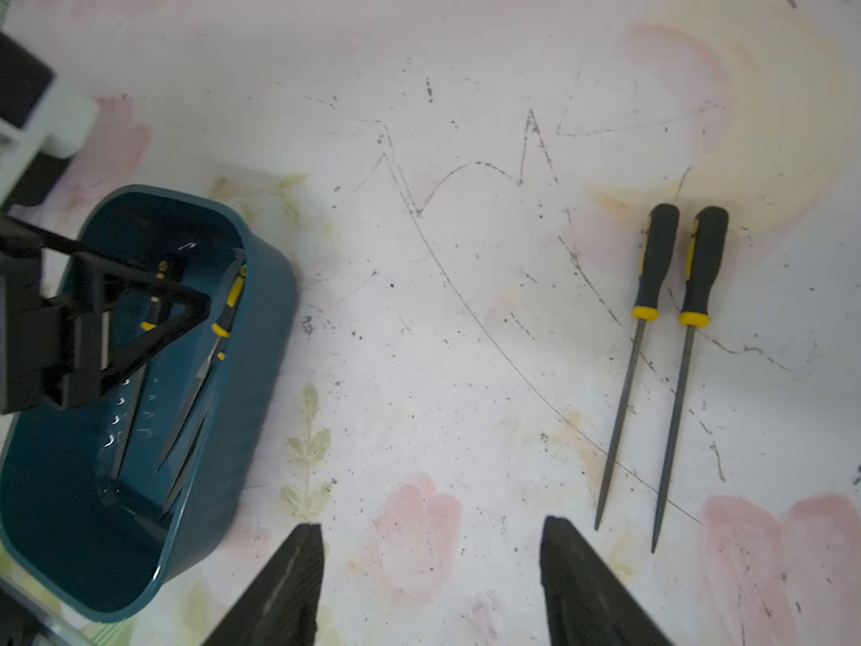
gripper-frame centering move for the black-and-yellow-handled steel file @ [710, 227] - Right: 15.1 centimeters, up: 3.0 centimeters.
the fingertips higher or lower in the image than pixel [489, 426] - Lower.
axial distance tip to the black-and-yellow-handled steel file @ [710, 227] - 15.2 centimeters.
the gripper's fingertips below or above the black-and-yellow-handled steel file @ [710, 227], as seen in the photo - Below.
